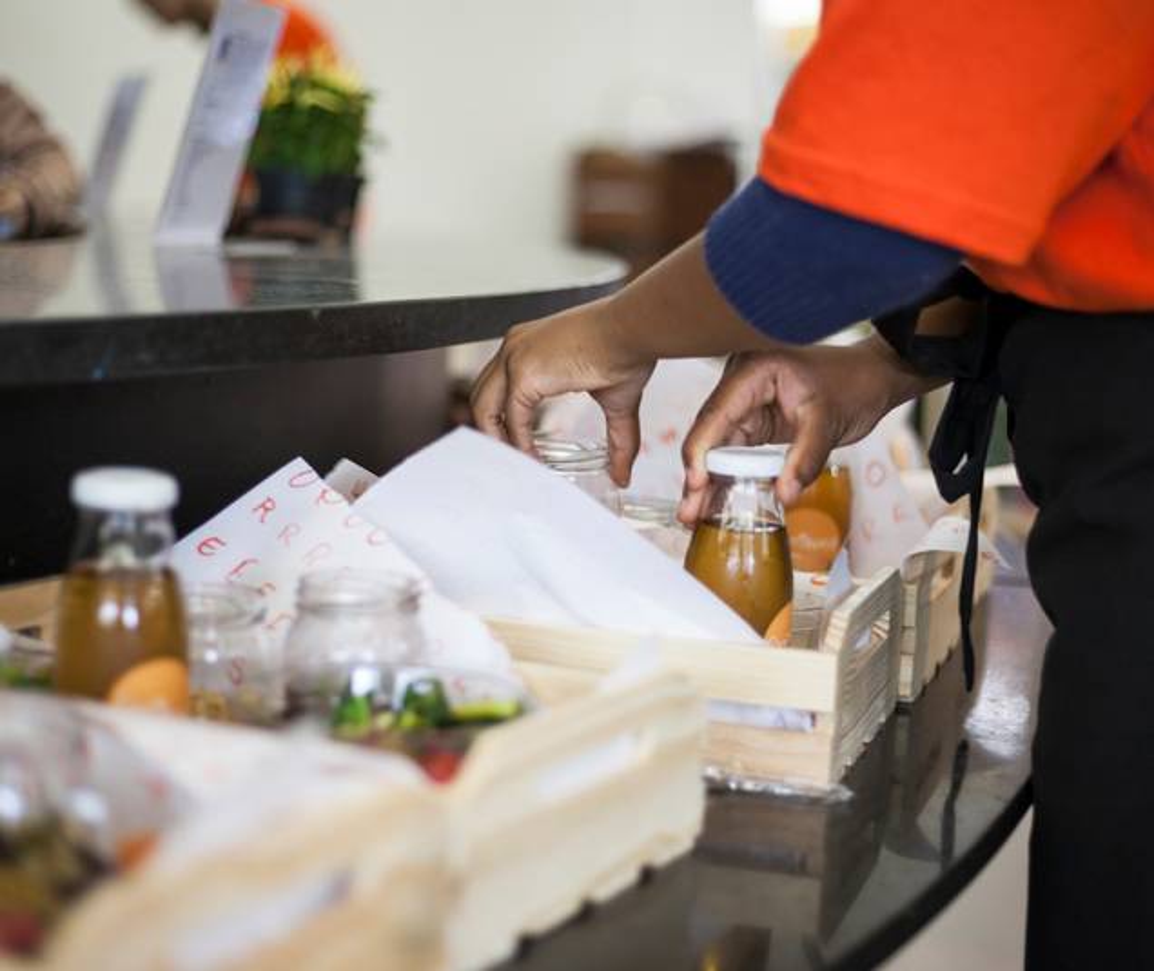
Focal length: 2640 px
Let me know the depth of the empty glass jar at (351, 637). In cm, please. Just the number.
143
Now determine: the white napkin at (536, 545) or the plant pot, which is farther from the camera?
plant pot
how far away is the glass bottle at (122, 594) from the camera in this shot
In cm, please. Just the number.
136
Looking at this photo, what's the depth of the wooden crate at (755, 679) in cm? Just the number.
155
